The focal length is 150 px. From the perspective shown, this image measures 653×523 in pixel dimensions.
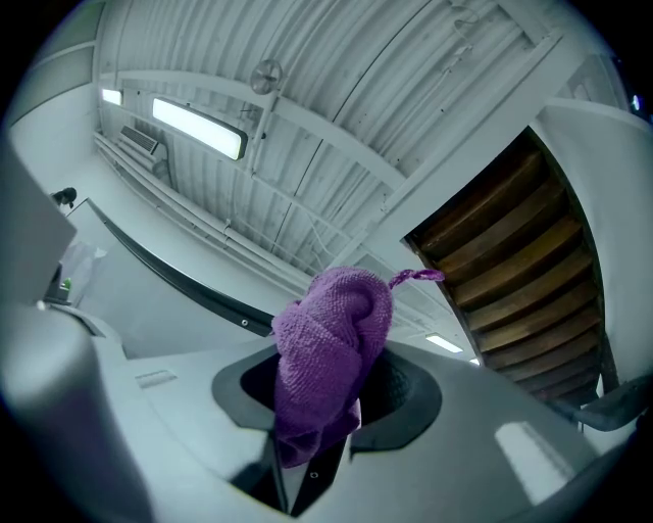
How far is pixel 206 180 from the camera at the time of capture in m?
1.386

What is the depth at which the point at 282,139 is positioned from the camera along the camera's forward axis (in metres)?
0.974

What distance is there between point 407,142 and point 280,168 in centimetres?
98.3

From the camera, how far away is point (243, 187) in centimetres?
135.8

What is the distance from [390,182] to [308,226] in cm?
88.2

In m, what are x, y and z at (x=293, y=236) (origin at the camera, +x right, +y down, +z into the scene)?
(-0.385, -0.247, 1.660)

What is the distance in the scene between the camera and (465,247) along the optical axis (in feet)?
3.010

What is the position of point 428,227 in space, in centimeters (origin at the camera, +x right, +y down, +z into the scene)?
(78.7, -24.9, 107.8)

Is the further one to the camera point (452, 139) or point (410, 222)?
point (410, 222)

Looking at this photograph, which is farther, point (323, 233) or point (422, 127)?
point (323, 233)

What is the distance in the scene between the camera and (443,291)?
103.4 centimetres

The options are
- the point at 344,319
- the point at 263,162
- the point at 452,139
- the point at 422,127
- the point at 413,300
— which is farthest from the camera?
the point at 413,300

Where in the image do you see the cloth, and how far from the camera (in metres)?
[333, 358], 0.055 metres

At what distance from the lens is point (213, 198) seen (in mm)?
1552

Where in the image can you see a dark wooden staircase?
[510, 255]

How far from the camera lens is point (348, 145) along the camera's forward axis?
77.1 cm

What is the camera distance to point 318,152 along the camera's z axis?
99.2cm

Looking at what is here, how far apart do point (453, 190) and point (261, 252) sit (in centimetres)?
159.0

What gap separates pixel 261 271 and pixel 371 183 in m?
1.419
